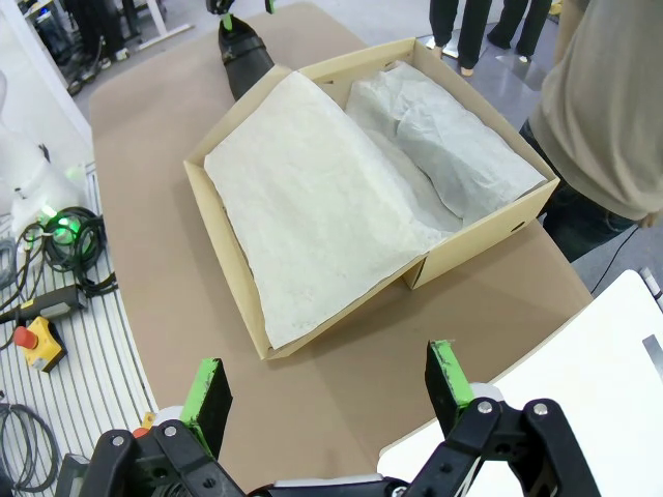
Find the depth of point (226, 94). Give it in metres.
0.657 m from the camera.
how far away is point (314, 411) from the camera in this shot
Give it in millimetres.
Close to 415 mm.
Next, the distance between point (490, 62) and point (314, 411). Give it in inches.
roughly 97.1 in
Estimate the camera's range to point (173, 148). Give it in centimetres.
Estimated at 60.5 cm.
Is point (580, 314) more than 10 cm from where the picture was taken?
yes
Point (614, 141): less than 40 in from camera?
yes
